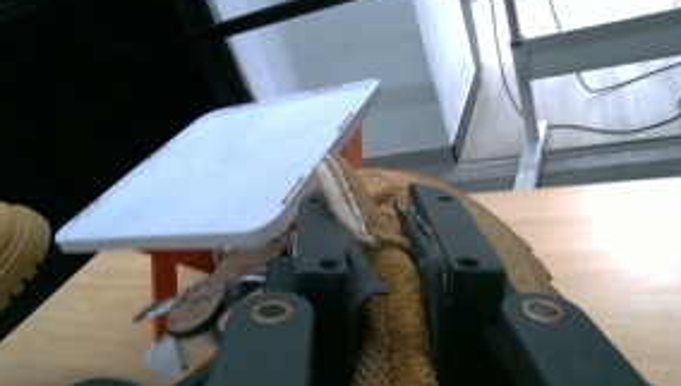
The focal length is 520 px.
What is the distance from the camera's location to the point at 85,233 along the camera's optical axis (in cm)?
43.4

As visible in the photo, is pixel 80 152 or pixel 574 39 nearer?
pixel 80 152

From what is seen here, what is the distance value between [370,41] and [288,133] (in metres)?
1.418

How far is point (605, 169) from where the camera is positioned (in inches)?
64.55

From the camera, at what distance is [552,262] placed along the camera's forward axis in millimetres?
476

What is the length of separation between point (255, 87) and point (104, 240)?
1558mm

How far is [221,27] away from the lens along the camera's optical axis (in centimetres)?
135.1

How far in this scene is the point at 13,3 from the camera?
53.36 inches

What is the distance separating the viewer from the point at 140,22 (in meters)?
1.617

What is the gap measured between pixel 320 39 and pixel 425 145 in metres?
0.549

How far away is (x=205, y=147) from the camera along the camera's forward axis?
0.527 m

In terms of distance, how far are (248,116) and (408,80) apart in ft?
4.459

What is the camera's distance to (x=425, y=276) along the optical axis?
0.283ft

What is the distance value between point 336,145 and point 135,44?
140.8 centimetres

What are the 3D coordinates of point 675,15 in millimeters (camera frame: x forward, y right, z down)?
(1519, 970, -515)

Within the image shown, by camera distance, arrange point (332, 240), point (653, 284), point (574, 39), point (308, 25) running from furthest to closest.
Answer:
1. point (308, 25)
2. point (574, 39)
3. point (653, 284)
4. point (332, 240)

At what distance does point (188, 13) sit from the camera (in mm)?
1671

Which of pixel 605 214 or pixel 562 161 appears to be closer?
pixel 605 214

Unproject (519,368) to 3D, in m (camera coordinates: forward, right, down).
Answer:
(0.067, 0.023, 0.022)

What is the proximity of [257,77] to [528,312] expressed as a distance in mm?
1918

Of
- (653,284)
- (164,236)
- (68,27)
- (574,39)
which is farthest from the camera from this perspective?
(574,39)

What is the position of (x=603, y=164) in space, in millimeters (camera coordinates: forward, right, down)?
(1667, 835, -92)

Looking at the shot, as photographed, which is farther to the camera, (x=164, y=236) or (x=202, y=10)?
(x=202, y=10)
